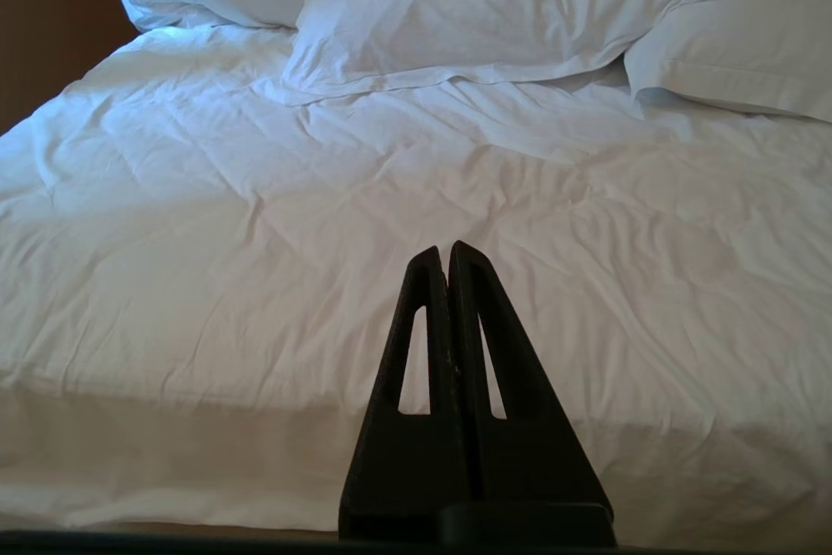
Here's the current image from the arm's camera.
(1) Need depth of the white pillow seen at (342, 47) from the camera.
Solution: Looks like 93.6 centimetres.
